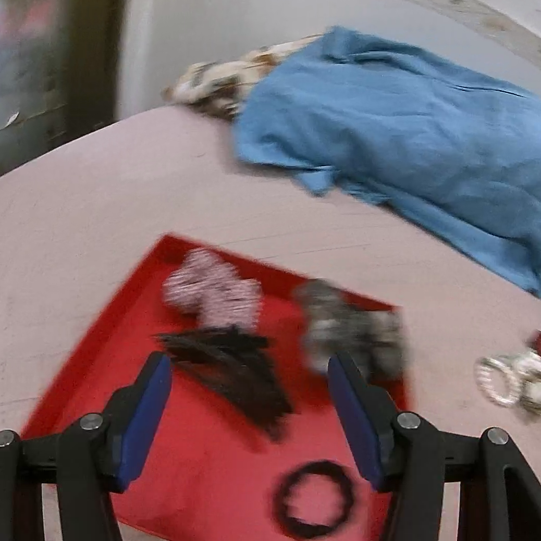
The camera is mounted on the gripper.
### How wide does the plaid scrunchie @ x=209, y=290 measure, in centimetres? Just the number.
5.6

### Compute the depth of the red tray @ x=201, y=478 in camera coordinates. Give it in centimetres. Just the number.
16.9

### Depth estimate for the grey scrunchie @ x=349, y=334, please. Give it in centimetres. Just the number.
22.7

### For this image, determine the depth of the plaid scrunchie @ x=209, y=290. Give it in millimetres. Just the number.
252

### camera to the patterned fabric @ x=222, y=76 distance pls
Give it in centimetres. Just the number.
64.0

